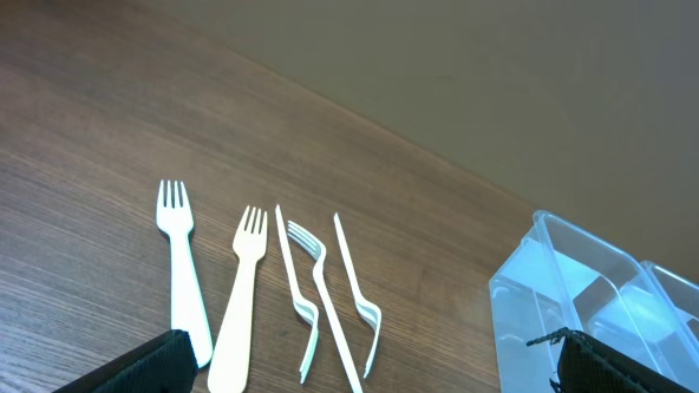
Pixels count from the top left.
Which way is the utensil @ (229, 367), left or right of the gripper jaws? Left
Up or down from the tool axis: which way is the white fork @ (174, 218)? Down
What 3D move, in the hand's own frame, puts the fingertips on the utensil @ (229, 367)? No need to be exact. Left by 9 centimeters, down by 12 centimeters, forward by 10 centimeters
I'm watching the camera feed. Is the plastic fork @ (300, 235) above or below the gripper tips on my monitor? Above
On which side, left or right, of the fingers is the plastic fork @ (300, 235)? Left
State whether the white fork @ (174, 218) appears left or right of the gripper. Left
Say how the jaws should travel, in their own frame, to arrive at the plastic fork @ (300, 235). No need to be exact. Left by 7 centimeters, down by 10 centimeters, forward by 23 centimeters
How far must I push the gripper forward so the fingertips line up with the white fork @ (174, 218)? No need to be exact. 19 centimeters
